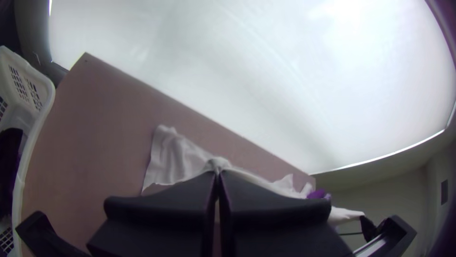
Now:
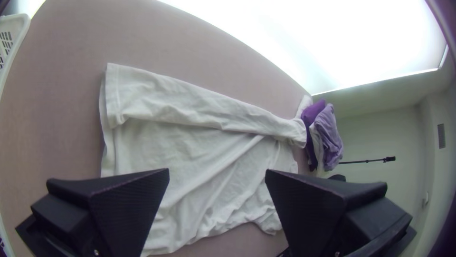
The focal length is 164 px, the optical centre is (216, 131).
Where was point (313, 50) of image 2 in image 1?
[322, 140]
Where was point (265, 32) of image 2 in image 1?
[278, 126]
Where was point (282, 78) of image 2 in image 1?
[287, 172]
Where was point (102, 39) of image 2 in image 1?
[125, 145]
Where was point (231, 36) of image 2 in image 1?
[243, 139]
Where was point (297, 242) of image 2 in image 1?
on the gripper
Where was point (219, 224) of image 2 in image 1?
out of view
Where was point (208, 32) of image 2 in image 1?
[222, 138]
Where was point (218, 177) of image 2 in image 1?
out of view
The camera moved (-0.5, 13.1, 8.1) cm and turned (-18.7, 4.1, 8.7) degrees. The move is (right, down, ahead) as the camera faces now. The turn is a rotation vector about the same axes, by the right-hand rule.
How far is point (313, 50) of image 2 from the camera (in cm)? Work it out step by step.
Match in image 1: (322, 140)
Lens distortion: too large to triangulate
Depth by eye ~ 62.3 cm
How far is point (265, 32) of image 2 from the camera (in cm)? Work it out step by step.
Match in image 1: (278, 126)
Lens distortion: too large to triangulate
Depth by eye ~ 55.8 cm
